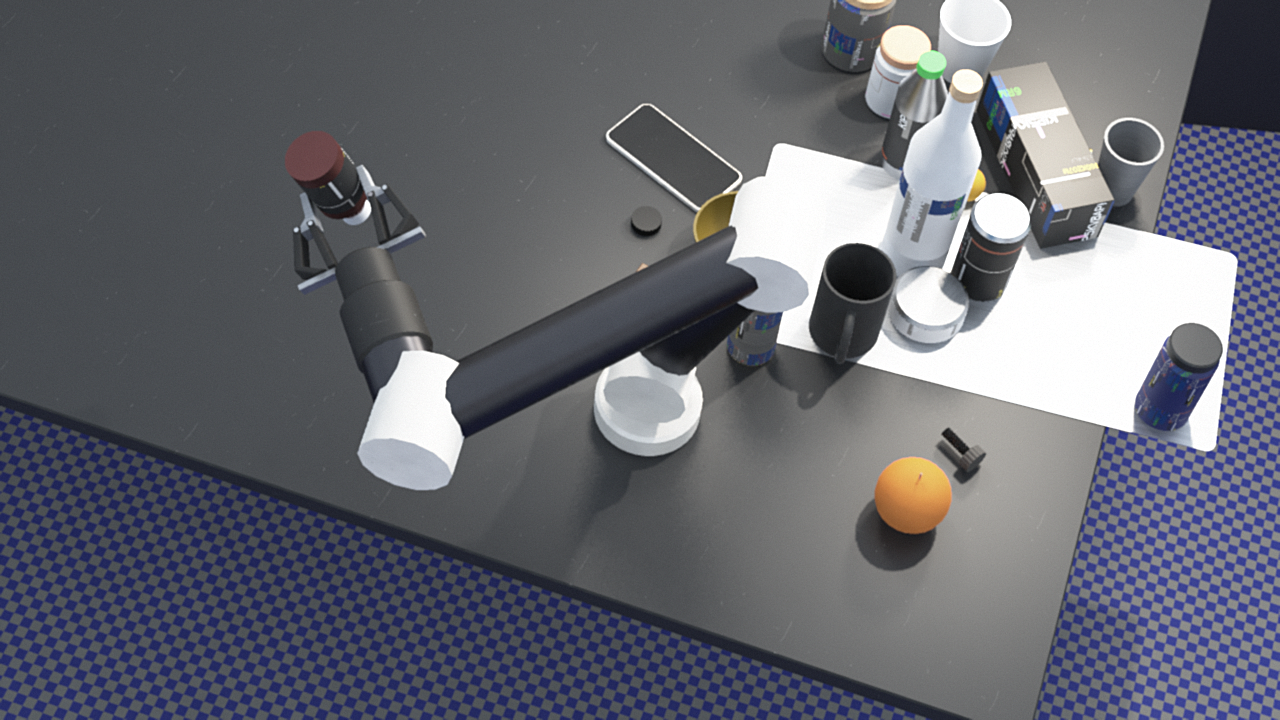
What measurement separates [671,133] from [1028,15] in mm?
494

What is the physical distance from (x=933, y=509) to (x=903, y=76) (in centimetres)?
55.1

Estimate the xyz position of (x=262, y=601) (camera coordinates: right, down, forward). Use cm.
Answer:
(-50.4, 32.2, 278.5)

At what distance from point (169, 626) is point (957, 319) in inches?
45.31

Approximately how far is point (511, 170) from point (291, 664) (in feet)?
2.548

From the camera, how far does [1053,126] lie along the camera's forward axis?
2.381m

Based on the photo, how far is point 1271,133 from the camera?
3.350 metres

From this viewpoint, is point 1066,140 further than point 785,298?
Yes

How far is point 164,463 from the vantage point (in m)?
2.885

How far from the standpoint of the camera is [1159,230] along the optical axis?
3.228 metres

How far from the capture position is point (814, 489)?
7.179 feet

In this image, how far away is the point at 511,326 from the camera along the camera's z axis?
227.0 centimetres

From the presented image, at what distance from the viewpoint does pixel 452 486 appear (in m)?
2.159

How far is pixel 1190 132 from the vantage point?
131.45 inches

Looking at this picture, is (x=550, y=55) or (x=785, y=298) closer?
(x=785, y=298)

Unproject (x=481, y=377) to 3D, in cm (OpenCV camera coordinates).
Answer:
(-14.1, 1.6, 185.2)
